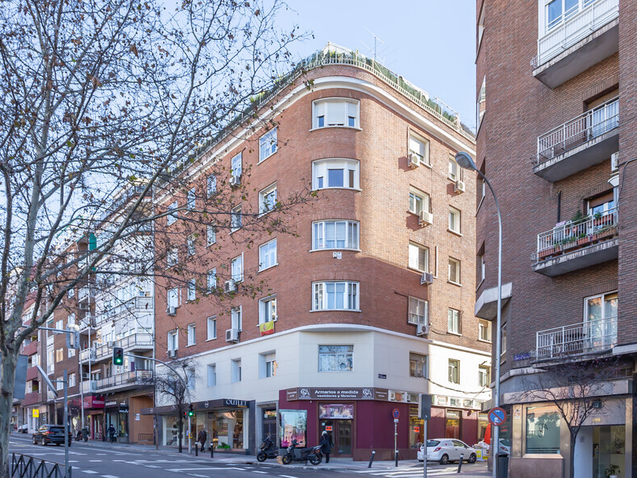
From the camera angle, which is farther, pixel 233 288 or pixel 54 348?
pixel 54 348

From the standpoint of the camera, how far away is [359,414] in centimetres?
3286

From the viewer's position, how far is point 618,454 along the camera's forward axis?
18.7 meters

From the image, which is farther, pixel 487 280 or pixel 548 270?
pixel 487 280

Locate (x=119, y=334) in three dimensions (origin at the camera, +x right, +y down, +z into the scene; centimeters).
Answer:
(-1589, 761, 5465)

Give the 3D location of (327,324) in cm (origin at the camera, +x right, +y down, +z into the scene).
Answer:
(41, 414, 3303)

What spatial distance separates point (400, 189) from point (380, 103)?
4.65m

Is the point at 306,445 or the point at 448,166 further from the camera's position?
the point at 448,166

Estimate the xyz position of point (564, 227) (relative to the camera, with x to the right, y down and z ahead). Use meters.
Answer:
(7.34, -0.35, 20.39)

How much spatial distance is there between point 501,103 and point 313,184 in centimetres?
1218

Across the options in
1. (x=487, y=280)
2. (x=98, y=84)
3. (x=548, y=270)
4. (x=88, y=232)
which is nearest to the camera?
(x=98, y=84)

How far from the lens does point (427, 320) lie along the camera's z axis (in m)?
37.6

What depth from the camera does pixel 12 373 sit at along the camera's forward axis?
1332cm

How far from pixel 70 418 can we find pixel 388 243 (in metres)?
49.3

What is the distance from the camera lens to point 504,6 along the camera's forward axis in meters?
24.6

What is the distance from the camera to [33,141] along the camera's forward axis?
1225 cm

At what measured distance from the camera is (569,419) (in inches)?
742

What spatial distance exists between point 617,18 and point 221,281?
2528 cm

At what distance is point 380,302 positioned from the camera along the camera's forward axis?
113 ft

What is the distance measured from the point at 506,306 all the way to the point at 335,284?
1113cm

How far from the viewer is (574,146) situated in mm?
19869

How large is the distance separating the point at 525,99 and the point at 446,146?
1782cm

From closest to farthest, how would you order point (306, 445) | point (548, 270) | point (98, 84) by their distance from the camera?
point (98, 84)
point (548, 270)
point (306, 445)
